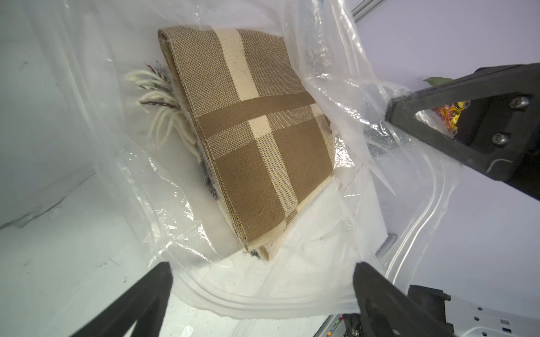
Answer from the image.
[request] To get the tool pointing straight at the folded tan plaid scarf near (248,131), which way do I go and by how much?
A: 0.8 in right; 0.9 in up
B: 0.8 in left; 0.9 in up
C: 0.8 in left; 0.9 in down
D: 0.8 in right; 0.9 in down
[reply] B
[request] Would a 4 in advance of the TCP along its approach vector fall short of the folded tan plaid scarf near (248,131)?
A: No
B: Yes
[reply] B
